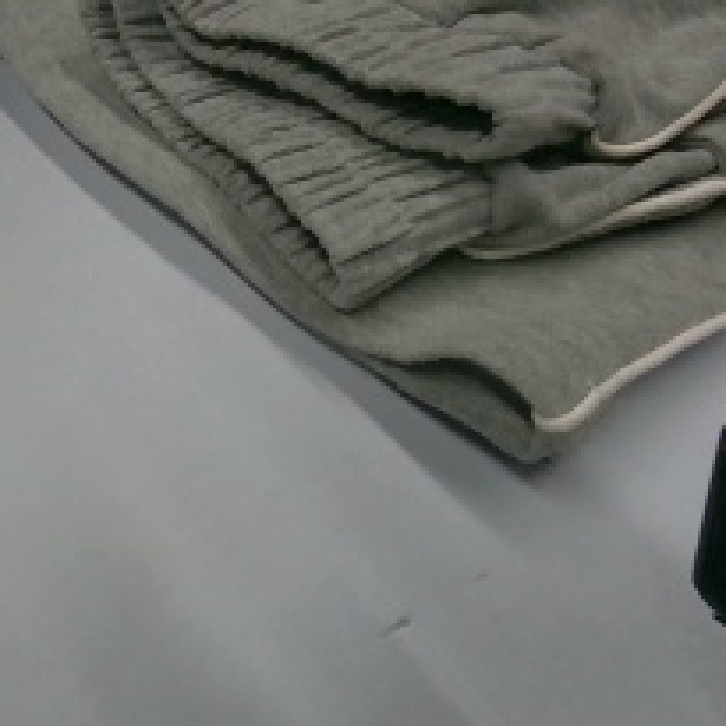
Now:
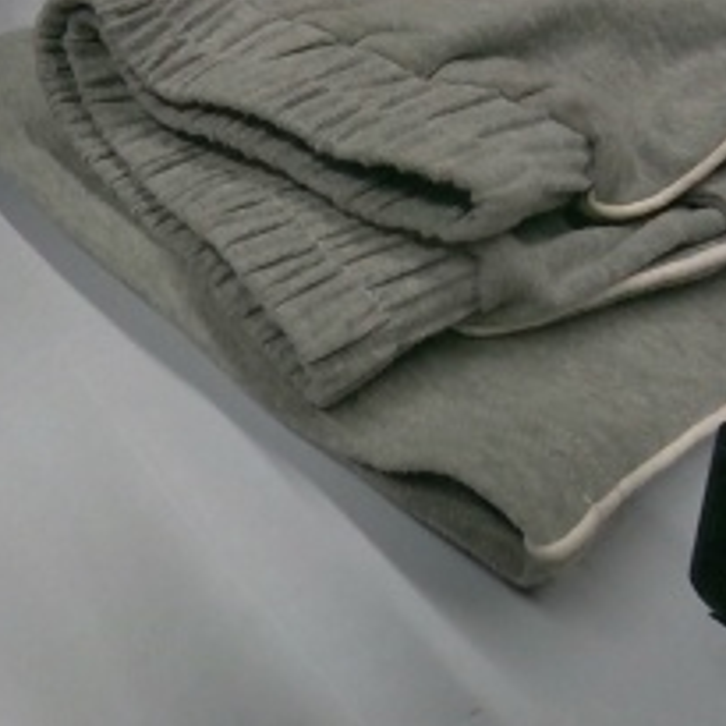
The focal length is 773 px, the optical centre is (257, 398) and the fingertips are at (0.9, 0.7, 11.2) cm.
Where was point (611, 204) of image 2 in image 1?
[612, 143]
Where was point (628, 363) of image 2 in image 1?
[624, 281]
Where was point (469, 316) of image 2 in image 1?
[481, 236]
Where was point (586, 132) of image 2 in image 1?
[592, 77]
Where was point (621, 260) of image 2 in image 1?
[621, 189]
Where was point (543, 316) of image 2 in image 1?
[548, 240]
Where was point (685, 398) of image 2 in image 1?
[674, 310]
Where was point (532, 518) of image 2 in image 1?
[541, 394]
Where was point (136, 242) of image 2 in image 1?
[170, 165]
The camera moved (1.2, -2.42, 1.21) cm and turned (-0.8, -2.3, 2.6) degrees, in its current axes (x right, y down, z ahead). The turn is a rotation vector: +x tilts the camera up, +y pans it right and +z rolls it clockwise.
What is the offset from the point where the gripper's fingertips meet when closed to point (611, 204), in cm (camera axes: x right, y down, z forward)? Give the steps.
Same point in image 1: (612, 143)
Lens distortion: small
With the camera's turn undone = (612, 143) rotated by (0.8, 2.3, -2.6) degrees = (640, 109)
Shift in y = 109 - 204 = -95 px
Pixels from centre = 109 - 398 = -289 px
Depth = (focal length * move down - pixels from centre * move ahead) / shift = (773 * (-2.42) - (-289) * 1.21) / (-95) = (-1870.66 - (-349.69)) / (-95) = -1520.97 / (-95) = 16.0 cm
Right of the camera = (x - centre x) * depth / focal length = (611 - 257) * 16.0 / 773 = 7.3 cm
Down from the camera = (y - centre y) * depth / focal length = (204 - 398) * 16.0 / 773 = -4.0 cm
From the fingertips = (right, down, depth) - fingertips = (7.3, -4.0, 16.0) - (0.9, 0.7, 11.2) = (6.4, -4.7, 4.8) cm
Would the fingertips close on that exact spot? no
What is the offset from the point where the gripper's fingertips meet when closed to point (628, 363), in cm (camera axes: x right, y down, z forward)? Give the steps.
Same point in image 1: (624, 281)
Lens distortion: small
With the camera's turn undone = (624, 281) rotated by (0.8, 2.3, -2.6) degrees = (658, 250)
Shift in y = 250 - 363 = -113 px
Pixels from centre = 250 - 398 = -148 px
Depth = (focal length * move down - pixels from centre * move ahead) / shift = (773 * (-2.42) - (-148) * 1.21) / (-113) = (-1870.66 - (-179.08)) / (-113) = -1691.58 / (-113) = 15.0 cm
Right of the camera = (x - centre x) * depth / focal length = (628 - 257) * 15.0 / 773 = 7.2 cm
Down from the camera = (y - centre y) * depth / focal length = (363 - 398) * 15.0 / 773 = -0.7 cm
From the fingertips = (right, down, depth) - fingertips = (7.2, -0.7, 15.0) - (0.9, 0.7, 11.2) = (6.3, -1.4, 3.8) cm
Would the fingertips close on that exact spot? no
